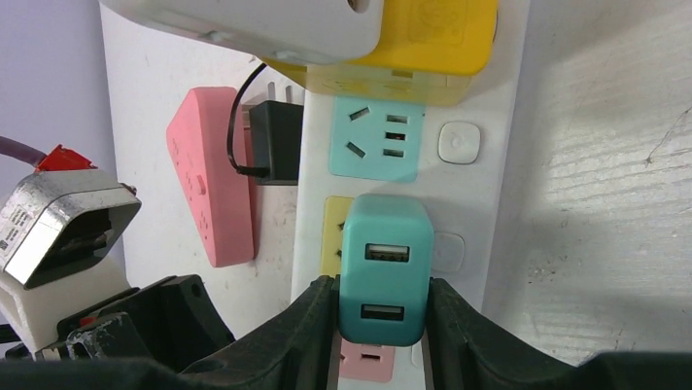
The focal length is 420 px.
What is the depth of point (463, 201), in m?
0.156
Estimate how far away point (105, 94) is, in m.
0.663
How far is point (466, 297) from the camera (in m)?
0.165
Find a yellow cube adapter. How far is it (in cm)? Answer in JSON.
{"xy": [425, 62], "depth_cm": 9.7}
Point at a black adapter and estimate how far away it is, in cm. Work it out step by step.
Position in the image: (276, 117)
Opposite edges: (276, 101), (276, 184)
Apparent size = 184 - 101 = 83 px
Physical size: about 5.0 cm
Depth = focal length * physical size / apparent size = 420 * 5.0 / 83 = 25.3 cm
